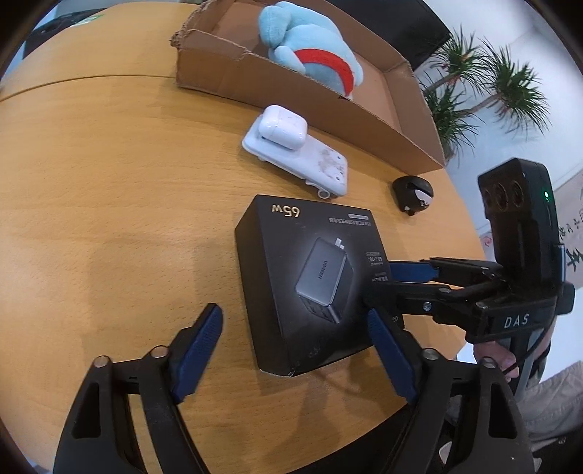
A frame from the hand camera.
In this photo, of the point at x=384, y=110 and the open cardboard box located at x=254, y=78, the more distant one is the point at x=384, y=110.
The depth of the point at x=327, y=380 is 150 millimeters.
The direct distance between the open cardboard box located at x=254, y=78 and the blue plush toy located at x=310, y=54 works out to 70 millimeters.
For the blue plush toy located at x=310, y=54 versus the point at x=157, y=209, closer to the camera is the point at x=157, y=209.
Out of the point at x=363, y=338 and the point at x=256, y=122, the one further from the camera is the point at x=256, y=122.
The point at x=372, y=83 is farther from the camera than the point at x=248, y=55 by 241 millimeters.
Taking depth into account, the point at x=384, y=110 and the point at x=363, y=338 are 437 millimeters apart.
